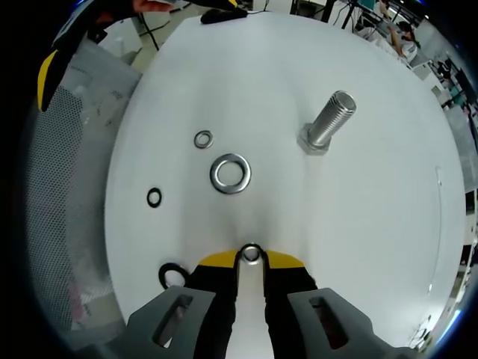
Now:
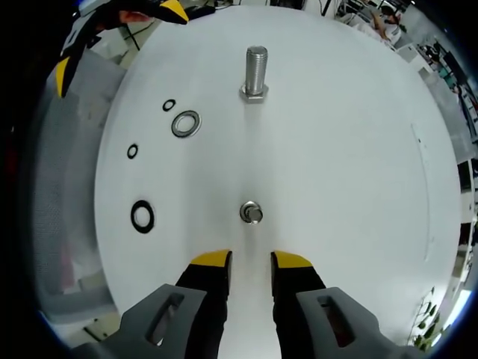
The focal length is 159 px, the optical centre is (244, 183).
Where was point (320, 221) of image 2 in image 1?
[356, 283]
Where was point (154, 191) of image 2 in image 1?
[189, 256]
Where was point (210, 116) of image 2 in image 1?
[263, 168]
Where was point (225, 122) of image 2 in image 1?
[282, 179]
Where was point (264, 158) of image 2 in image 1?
[321, 228]
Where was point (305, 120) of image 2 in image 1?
[360, 180]
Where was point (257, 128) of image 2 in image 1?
[316, 190]
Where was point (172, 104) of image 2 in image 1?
[207, 139]
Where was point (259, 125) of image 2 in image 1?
[319, 186]
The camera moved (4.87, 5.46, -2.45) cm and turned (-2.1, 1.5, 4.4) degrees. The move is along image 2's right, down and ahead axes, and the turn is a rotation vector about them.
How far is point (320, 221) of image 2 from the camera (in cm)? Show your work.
In image 1: (356, 283)
Lens distortion: too large to triangulate
Depth by eye ≈ 14.3 cm
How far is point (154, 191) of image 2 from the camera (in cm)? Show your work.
In image 1: (189, 256)
Lens distortion: too large to triangulate
Depth by eye ≈ 14.8 cm
